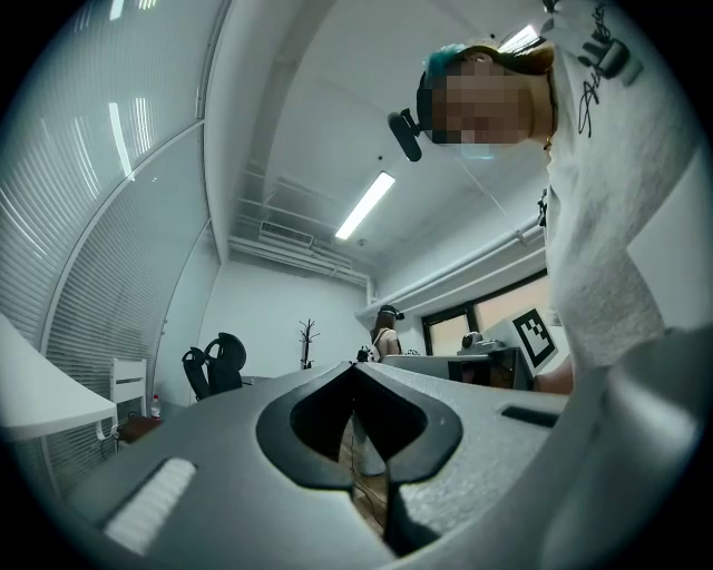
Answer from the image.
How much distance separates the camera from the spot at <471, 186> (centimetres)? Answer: 218.0 cm.
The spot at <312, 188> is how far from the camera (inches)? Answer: 96.1 in.
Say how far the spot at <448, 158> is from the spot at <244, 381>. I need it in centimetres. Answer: 413.3 cm.
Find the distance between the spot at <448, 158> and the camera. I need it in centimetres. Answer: 189.4 cm.
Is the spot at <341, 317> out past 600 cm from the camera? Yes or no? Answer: No.
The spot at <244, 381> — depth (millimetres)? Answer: 1734 mm.
